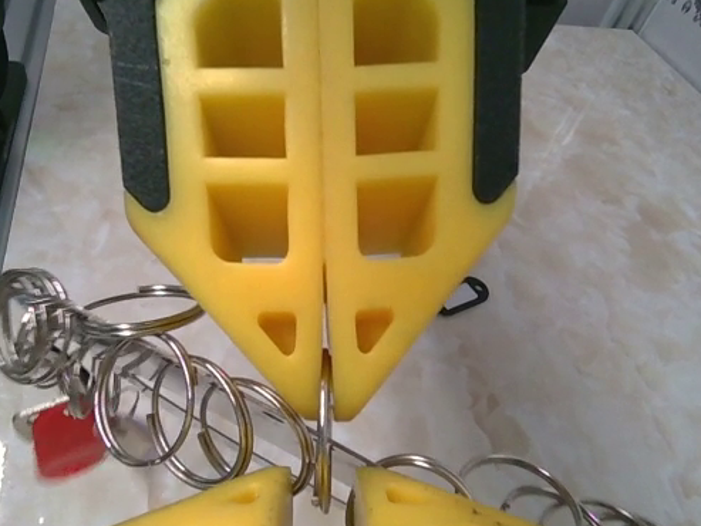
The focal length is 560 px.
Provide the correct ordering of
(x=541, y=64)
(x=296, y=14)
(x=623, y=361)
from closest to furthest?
(x=296, y=14) → (x=623, y=361) → (x=541, y=64)

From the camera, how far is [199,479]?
0.251 meters

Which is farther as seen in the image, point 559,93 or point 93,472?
point 559,93

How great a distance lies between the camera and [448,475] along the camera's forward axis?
0.946ft

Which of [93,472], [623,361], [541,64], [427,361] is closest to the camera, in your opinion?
[93,472]

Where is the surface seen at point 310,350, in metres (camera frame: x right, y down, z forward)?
(-0.005, 0.012, 0.074)

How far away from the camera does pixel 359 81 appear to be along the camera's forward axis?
7.0cm

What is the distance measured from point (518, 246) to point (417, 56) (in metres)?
0.372

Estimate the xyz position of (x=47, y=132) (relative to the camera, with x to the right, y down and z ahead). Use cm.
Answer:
(-22.9, -9.8, 41.2)

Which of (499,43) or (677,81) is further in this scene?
(677,81)

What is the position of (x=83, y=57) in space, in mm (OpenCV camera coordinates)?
(-236, -182, 487)

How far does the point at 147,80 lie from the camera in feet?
0.225

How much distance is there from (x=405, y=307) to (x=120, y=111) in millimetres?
44

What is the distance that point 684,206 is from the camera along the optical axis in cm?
51.0

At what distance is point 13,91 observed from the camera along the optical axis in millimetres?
429

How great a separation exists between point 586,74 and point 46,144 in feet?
1.857

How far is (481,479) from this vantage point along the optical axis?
297 mm

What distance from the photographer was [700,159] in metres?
0.570

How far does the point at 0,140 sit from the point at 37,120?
4.1cm

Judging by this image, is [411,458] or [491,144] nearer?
[491,144]

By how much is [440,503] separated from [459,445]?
247mm

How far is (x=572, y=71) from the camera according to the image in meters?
0.649

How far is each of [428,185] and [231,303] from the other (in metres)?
0.030
